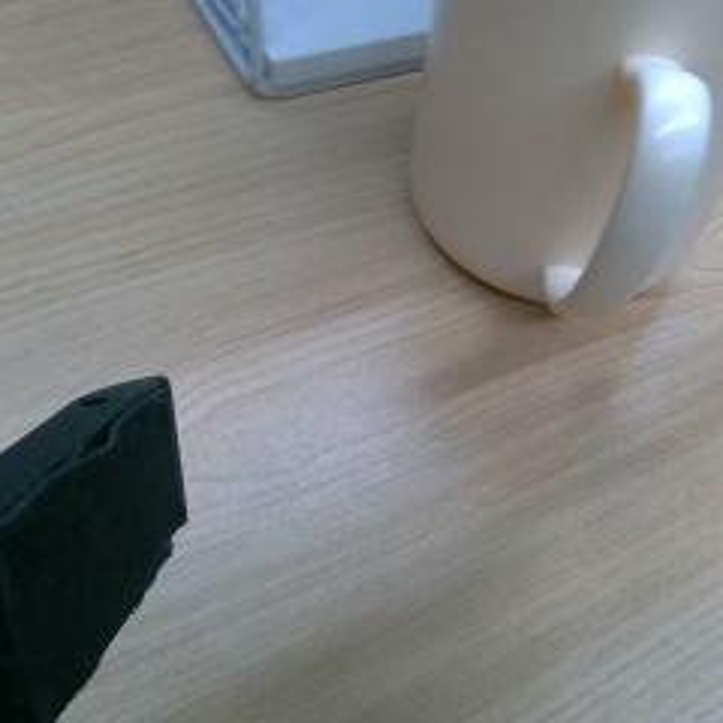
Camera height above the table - 5.4 inches
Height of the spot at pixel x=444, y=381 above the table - 0.0 inches
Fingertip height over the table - 1.6 inches
